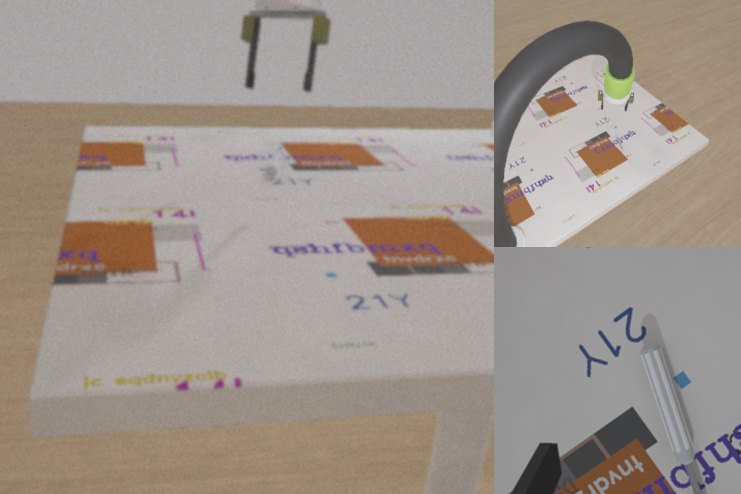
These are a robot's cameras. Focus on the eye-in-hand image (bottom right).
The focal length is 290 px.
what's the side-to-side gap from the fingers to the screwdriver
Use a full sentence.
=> For the fingers to line up with the screwdriver, the hand should shift 8 mm right.
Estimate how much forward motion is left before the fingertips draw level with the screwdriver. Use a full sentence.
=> The approach-axis offset between the TCP and the screwdriver is 71 mm.
